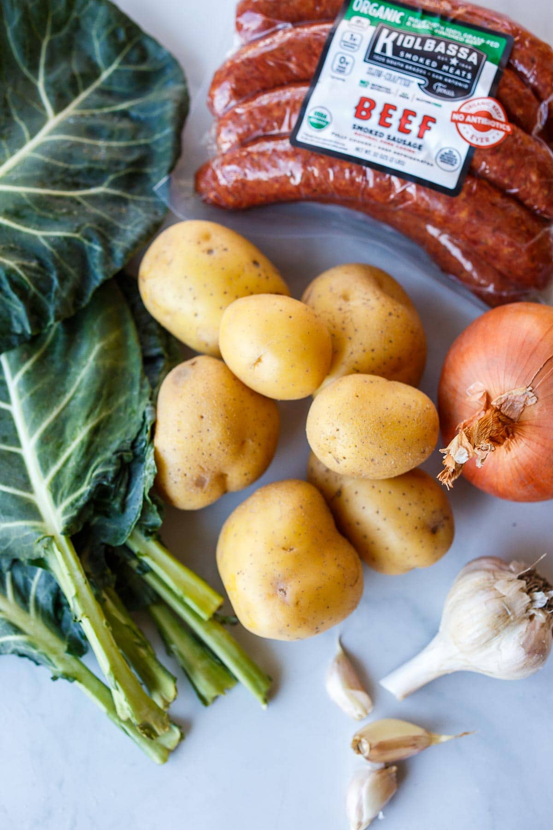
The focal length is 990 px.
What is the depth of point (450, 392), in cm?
45.2
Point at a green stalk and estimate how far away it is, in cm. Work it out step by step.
Position in the image: (104, 643)
Edges: (50, 539), (154, 737)
Span in the image = sqrt((154 - 50)**2 + (737 - 539)**2) = 224 px
True span ~ 10.1 cm
Distance from the camera = focal length * true span / span in the image = 990 * 10.1 / 224 = 44.6 cm
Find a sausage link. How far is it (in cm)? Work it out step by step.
Position in the image: (302, 66)
Edges: (225, 63), (536, 98)
Span in the image = sqrt((536 - 225)**2 + (98 - 63)**2) = 313 px
True span ~ 14.8 cm
Distance from the camera = focal length * true span / span in the image = 990 * 14.8 / 313 = 46.8 cm
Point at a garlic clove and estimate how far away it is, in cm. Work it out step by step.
Position in the image: (395, 740)
Edges: (351, 744), (469, 733)
Span in the image = sqrt((469 - 351)**2 + (744 - 733)**2) = 119 px
True span ~ 5.5 cm
Distance from the camera = focal length * true span / span in the image = 990 * 5.5 / 119 = 45.8 cm
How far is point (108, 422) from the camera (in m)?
0.464
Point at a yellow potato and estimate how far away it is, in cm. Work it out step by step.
Position in the image: (287, 563)
Edges: (260, 488), (312, 636)
Span in the image = sqrt((312 - 260)**2 + (636 - 488)**2) = 157 px
True span ~ 6.9 cm
Distance from the camera = focal length * true span / span in the image = 990 * 6.9 / 157 = 43.5 cm
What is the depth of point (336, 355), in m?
0.450
